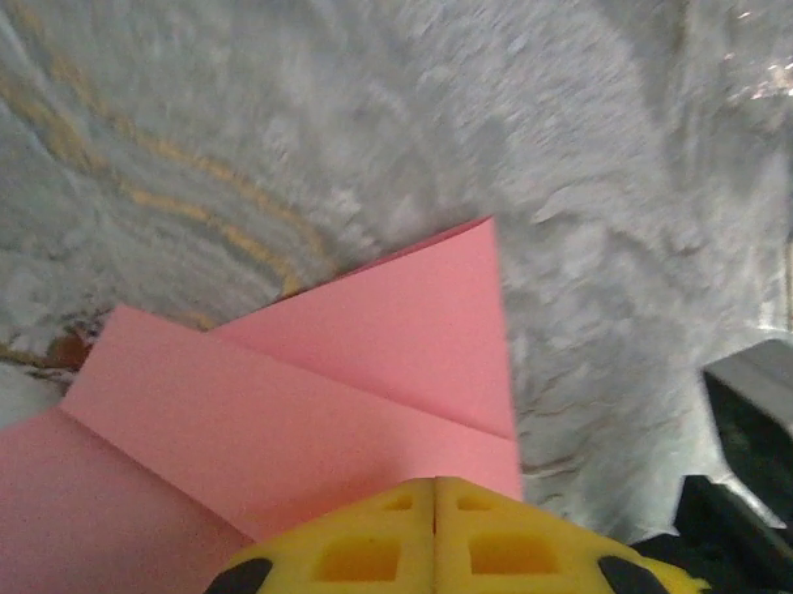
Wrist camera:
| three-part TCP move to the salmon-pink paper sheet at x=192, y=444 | Left: 3.2 cm, up: 2.7 cm, back: 1.6 cm |
